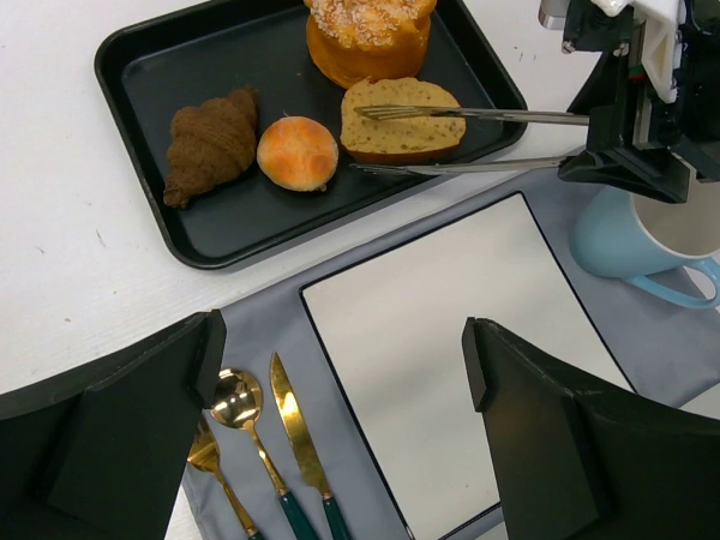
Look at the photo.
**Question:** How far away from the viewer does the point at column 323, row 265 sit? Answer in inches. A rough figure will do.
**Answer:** 15 in.

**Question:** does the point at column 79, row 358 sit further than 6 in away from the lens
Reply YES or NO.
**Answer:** YES.

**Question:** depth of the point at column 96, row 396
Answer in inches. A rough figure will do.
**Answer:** 3 in.

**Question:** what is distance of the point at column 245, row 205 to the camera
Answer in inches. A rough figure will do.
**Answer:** 16 in.

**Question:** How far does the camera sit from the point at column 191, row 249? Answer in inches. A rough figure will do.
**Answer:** 15 in.

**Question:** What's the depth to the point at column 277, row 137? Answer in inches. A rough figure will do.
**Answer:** 15 in.

